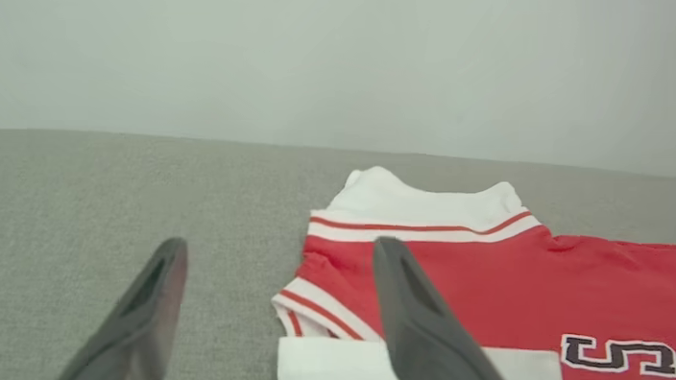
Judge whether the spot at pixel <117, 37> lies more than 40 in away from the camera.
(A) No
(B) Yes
(A) No

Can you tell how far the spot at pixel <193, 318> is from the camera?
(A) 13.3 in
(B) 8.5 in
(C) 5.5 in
(B) 8.5 in

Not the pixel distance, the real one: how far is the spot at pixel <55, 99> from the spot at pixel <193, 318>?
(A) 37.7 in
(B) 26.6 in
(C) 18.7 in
(C) 18.7 in

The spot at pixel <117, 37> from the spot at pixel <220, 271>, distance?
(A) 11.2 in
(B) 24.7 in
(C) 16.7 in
(C) 16.7 in

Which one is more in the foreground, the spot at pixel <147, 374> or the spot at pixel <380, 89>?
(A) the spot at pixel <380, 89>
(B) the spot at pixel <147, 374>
(B) the spot at pixel <147, 374>

